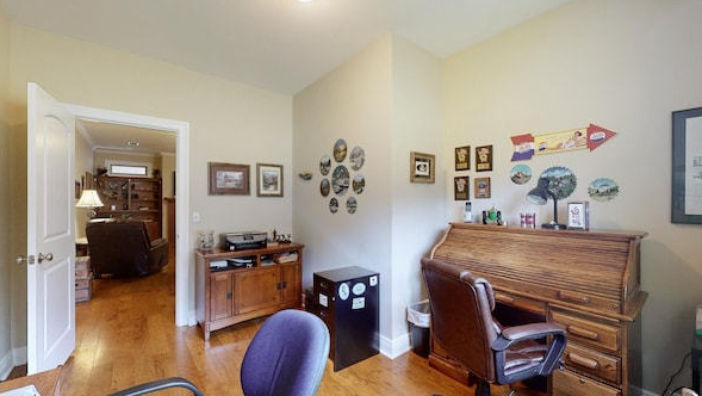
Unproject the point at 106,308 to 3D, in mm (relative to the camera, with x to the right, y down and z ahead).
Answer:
(-2827, 1279, 3514)

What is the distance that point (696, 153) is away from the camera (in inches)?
62.9

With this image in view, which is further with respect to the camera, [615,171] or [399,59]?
[399,59]

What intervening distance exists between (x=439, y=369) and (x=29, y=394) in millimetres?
2221

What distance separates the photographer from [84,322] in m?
3.11

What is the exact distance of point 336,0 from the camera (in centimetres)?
210

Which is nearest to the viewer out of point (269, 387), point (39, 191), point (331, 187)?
point (269, 387)

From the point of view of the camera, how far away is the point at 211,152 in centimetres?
333

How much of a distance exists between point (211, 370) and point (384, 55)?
288cm

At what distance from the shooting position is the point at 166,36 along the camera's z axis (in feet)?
8.43

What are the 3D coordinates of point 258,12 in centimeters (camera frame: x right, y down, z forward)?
(-69, -138, 224)

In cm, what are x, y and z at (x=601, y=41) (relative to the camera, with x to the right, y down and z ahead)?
(166, -104, 193)

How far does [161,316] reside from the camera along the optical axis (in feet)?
10.8

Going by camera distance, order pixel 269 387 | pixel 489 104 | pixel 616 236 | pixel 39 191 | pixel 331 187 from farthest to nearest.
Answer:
1. pixel 331 187
2. pixel 489 104
3. pixel 39 191
4. pixel 616 236
5. pixel 269 387

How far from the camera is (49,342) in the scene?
210 centimetres

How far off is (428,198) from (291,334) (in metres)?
1.96

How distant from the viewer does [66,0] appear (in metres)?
2.14

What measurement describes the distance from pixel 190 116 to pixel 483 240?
3102 millimetres

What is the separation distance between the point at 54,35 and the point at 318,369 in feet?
11.3

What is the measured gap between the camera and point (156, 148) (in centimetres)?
686

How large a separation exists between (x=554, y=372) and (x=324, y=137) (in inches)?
108

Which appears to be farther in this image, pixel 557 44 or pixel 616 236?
pixel 557 44

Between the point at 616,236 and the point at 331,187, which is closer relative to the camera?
the point at 616,236
